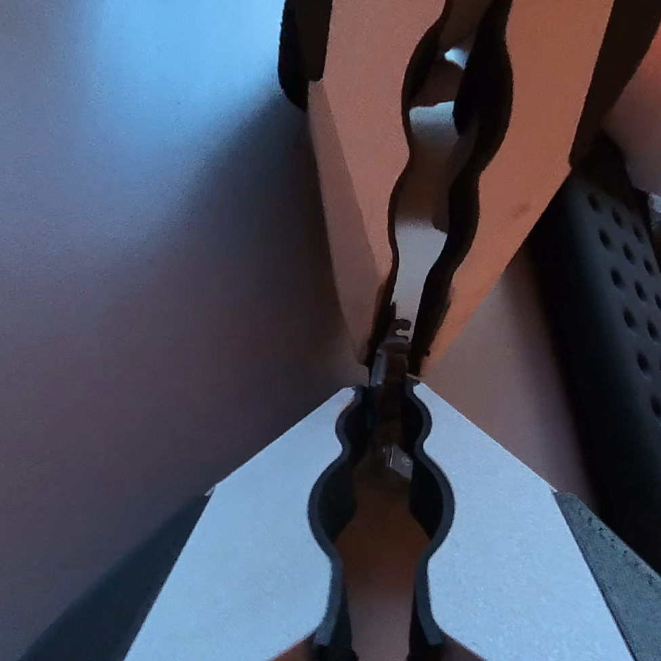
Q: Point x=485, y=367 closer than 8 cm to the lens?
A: No.
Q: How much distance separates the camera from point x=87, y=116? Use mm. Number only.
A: 166
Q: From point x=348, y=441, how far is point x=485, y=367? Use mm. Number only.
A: 110
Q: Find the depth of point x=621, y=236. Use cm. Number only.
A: 27.2
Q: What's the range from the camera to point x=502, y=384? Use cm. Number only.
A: 20.9
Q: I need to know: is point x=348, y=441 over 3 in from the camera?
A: Yes.
